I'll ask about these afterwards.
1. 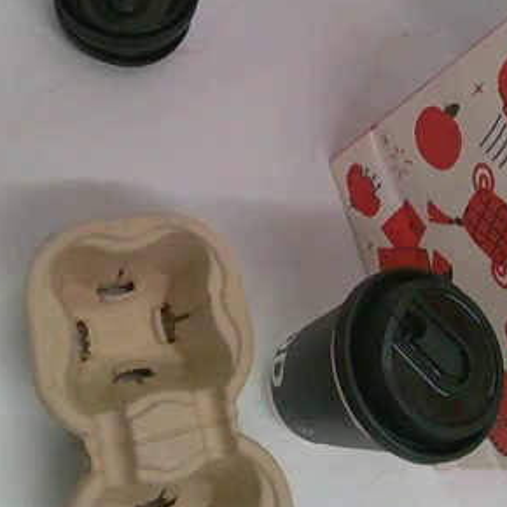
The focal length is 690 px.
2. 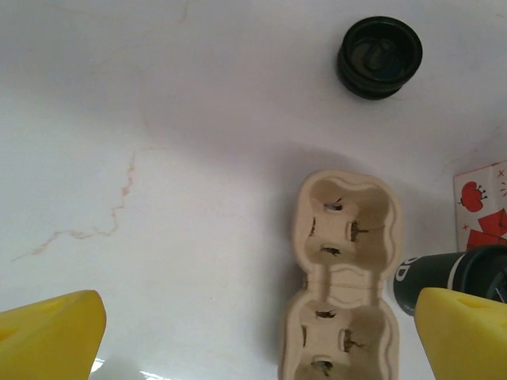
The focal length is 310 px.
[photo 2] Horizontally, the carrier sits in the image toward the right.
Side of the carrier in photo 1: left.
